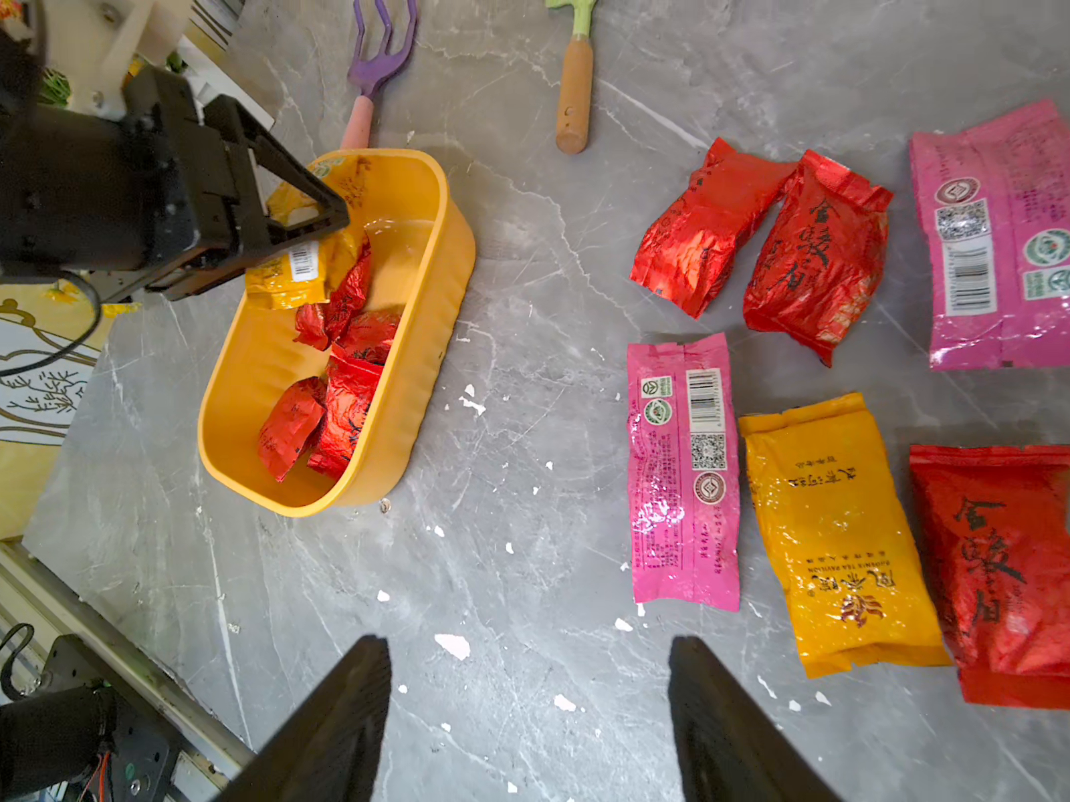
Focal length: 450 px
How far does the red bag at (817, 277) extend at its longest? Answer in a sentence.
The longest visible dimension of the red bag at (817, 277) is 3.5 in.
